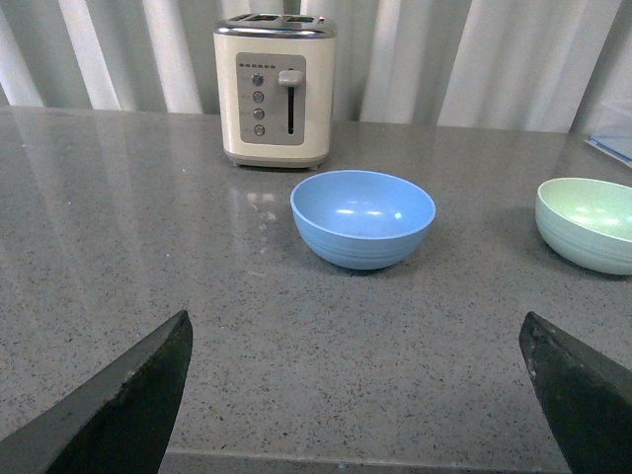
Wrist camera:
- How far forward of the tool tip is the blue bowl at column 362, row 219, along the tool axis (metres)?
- 0.312 m
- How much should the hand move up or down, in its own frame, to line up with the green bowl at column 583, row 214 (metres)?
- 0.122 m down
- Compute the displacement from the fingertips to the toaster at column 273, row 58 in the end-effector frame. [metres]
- 0.059 m left, then 0.026 m up, then 0.436 m forward
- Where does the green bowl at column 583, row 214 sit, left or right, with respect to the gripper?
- right
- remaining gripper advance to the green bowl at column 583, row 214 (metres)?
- 0.317 m
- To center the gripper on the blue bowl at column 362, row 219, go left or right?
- right
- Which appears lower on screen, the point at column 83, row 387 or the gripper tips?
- the point at column 83, row 387
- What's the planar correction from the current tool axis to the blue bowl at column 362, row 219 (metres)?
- 0.044 m right, then 0.126 m down
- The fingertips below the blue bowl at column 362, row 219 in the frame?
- yes
